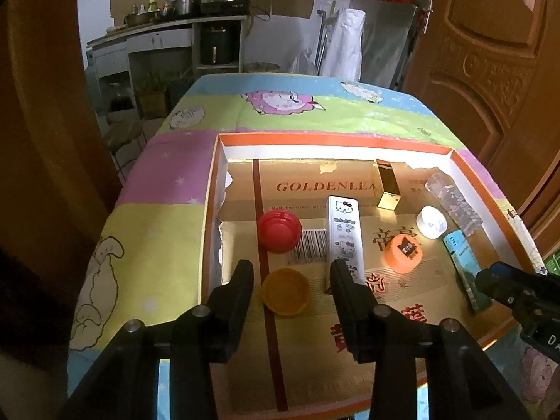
* **estimated depth of the yellow cap seen at (284, 291):** 14 cm.
* **further back: the orange cap seen at (403, 253) or the cartoon-print cloth:** The cartoon-print cloth.
* **measured depth of the Hello Kitty box seen at (344, 235):** 17 cm.
* **more distant of the kitchen counter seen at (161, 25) / the gold box seen at (388, 187):** The kitchen counter.
* **the red cap seen at (277, 230) distance from lens:** 16 cm.
